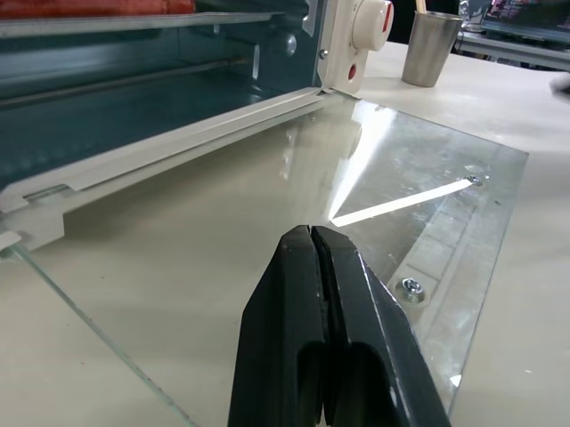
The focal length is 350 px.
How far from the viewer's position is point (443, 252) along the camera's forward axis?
0.184 meters

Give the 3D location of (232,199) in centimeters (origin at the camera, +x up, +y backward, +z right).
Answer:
(0.9, -20.7, -3.1)

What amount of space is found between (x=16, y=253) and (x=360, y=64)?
306 mm

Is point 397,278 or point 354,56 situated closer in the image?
point 397,278

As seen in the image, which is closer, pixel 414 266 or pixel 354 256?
pixel 354 256

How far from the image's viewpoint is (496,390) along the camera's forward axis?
0.420 ft

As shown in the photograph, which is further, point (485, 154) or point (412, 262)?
point (485, 154)

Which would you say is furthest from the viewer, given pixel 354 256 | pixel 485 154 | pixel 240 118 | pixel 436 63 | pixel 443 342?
pixel 436 63

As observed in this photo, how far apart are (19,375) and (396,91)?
18.39 inches

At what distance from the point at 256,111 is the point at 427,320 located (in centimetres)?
15.6

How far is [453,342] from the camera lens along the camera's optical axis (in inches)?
5.58

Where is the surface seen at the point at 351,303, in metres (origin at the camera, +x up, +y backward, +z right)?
(-0.016, -0.063, 0.012)

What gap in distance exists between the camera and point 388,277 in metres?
0.164

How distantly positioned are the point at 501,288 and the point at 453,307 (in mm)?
33

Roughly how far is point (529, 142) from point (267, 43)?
0.266m

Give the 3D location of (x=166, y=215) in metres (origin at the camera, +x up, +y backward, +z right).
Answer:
(0.000, -0.187, -0.063)

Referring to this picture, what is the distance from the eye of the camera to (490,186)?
244mm

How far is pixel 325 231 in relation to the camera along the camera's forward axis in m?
0.088

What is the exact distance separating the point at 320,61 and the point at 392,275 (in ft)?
0.667

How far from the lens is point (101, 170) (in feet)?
0.479

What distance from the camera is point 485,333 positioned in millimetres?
147

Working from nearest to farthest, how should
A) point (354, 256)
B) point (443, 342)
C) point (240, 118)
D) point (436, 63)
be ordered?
point (354, 256) < point (443, 342) < point (240, 118) < point (436, 63)

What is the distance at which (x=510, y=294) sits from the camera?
0.547 feet
